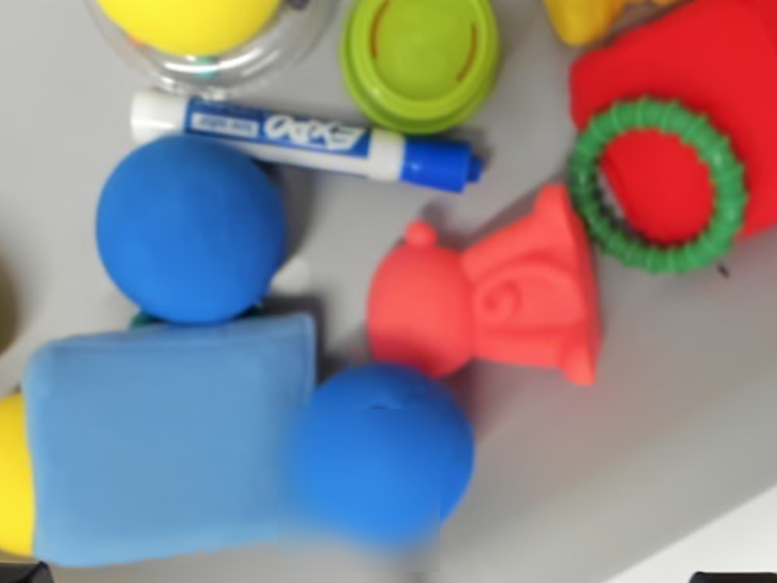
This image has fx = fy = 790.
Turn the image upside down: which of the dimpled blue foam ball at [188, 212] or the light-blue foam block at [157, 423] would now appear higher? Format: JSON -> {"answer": "the light-blue foam block"}
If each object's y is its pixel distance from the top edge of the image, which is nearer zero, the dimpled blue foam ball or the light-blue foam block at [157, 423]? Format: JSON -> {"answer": "the dimpled blue foam ball"}
